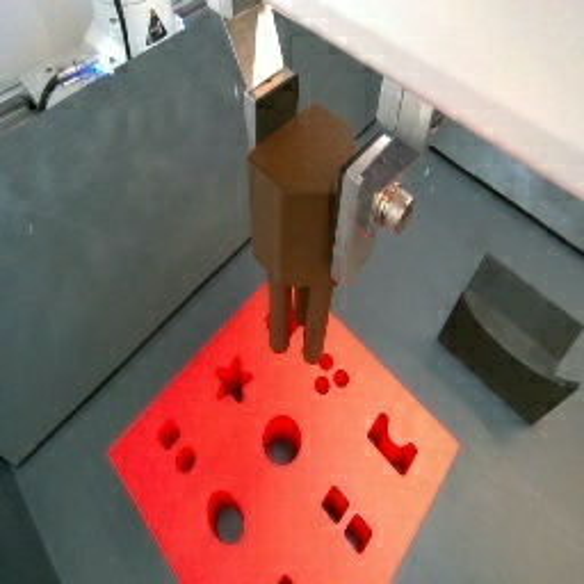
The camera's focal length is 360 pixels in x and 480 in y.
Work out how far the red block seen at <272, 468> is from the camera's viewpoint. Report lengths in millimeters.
316
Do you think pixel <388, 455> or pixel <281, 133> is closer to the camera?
pixel <281, 133>
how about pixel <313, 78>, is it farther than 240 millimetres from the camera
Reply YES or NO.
YES.
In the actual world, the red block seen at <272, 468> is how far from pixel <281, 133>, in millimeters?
240
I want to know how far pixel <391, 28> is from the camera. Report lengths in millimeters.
73
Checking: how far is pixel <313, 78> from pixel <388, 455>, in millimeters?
403
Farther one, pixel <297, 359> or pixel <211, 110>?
pixel <211, 110>
